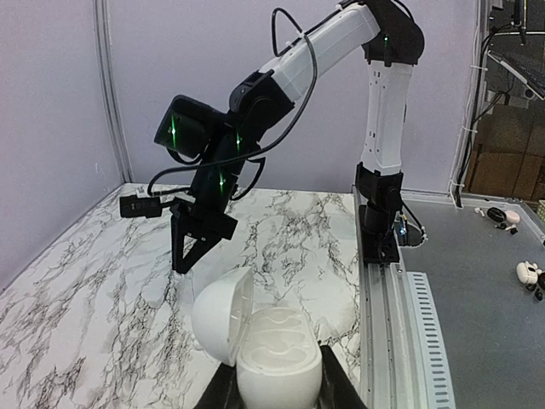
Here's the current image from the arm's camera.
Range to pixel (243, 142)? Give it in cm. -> about 35 centimeters
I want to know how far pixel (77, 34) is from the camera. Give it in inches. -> about 22 inches
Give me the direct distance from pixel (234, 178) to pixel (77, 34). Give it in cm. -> about 71 centimeters
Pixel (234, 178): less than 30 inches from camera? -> yep
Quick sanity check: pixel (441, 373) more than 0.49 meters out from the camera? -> nope
